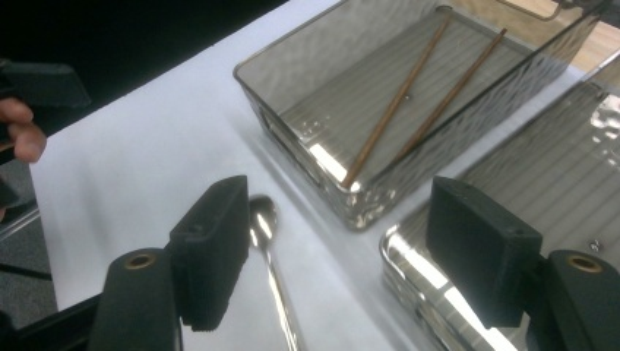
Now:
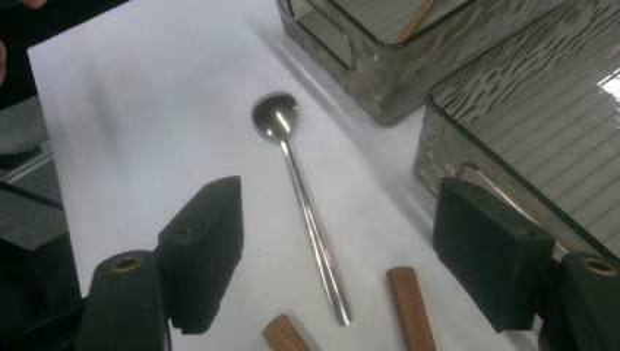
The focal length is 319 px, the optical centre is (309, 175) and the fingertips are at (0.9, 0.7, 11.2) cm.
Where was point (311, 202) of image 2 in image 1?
[291, 312]
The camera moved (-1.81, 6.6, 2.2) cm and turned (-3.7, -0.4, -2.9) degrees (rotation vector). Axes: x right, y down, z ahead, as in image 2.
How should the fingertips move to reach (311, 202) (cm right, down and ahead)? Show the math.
In image 1: (291, 312)
Lens distortion: small
With the camera's turn undone = (291, 312) rotated by (3.7, 0.4, 2.9) degrees = (287, 287)
Parallax in y = 287 - 202 = 85 px
Pixels from centre = 287 - 175 = 112 px
Depth = (focal length * move down - pixels from centre * move ahead) / parallax = (319 * 6.6 - 112 * 2.2) / 85 = (2105.4 - 246.4) / 85 = 1859 / 85 = 21.9 cm
Right of the camera = (x - centre x) * depth / focal length = (311 - 309) * 21.9 / 319 = 0.1 cm
Down from the camera = (y - centre y) * depth / focal length = (202 - 175) * 21.9 / 319 = 1.9 cm
Offset = (right, down, depth) - fingertips = (0.1, 1.9, 21.9) - (0.9, 0.7, 11.2) = (-0.8, 1.2, 10.7) cm
Between the fingers? no
